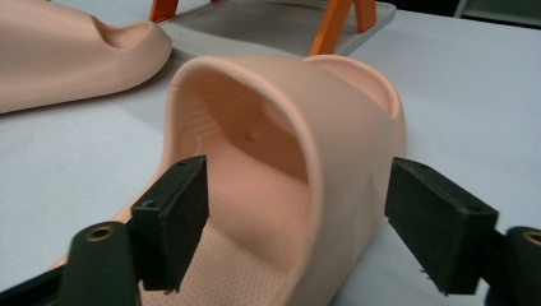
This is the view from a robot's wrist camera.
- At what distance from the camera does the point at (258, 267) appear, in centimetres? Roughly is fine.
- 11 centimetres.
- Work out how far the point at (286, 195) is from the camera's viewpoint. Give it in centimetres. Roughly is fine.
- 14 centimetres.
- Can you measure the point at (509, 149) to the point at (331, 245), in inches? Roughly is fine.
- 7 inches.
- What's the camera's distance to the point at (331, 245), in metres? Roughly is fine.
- 0.10 metres.
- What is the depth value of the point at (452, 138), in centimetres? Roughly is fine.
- 19 centimetres.
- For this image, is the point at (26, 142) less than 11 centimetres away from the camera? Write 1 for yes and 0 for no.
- 0
